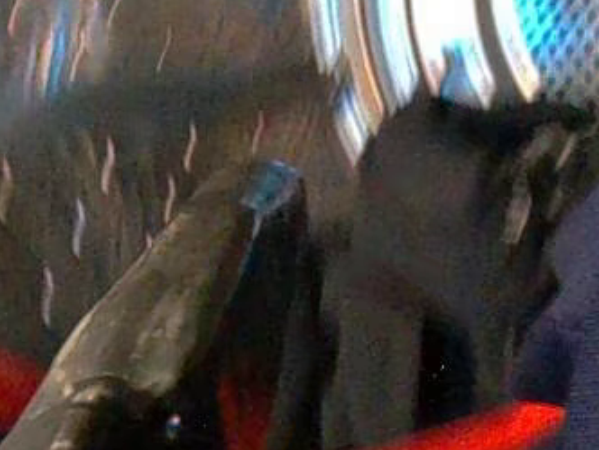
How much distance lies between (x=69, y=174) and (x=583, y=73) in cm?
36.5

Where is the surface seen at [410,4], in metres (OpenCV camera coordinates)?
(0.088, -0.176, 0.565)

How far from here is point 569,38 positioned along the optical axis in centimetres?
52.8

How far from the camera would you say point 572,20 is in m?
0.525

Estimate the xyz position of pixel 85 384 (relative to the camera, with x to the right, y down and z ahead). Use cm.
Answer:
(-1.6, 1.2, 5.9)

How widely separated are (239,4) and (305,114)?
0.096 meters

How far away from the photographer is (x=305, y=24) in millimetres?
564

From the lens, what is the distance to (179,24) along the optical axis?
497 mm

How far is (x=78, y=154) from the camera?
0.422 m

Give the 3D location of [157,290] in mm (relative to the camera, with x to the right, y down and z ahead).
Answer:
(-12, 6, 67)

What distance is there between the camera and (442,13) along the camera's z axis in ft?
1.845

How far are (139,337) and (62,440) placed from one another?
0.010 m

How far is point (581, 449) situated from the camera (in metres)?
0.095

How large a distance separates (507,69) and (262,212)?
517 mm

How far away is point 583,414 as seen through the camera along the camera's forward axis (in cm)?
9.3

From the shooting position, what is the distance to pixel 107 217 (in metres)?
0.429
